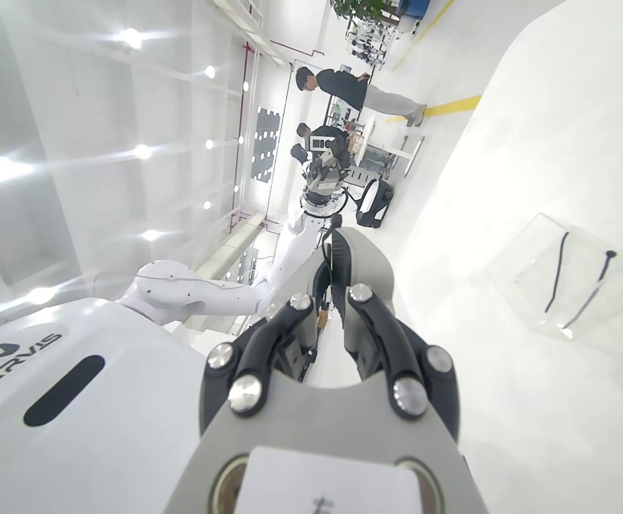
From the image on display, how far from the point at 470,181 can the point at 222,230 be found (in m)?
6.955

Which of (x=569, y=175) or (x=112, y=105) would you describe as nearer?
(x=569, y=175)

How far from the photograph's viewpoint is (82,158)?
128.88 inches

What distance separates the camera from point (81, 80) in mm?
3060

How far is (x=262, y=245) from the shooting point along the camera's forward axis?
672.8 cm

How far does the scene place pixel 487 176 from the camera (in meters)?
0.390

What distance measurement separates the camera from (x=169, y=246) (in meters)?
4.992

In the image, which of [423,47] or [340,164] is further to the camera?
[423,47]

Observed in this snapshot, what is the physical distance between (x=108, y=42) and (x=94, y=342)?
17.119 feet

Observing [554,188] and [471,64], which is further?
[471,64]

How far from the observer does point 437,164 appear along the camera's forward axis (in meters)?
1.993

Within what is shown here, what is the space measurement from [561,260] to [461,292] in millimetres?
145

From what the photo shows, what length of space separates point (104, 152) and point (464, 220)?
5.168m

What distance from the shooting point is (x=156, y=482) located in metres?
0.240

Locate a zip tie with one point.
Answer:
(327, 255)

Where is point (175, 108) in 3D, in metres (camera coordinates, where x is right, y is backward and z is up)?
(-3.135, -4.382, 2.665)

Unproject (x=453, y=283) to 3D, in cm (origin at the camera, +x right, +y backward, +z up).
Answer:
(22.1, -38.7, -7.6)

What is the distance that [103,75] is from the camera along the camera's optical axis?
3.271 meters
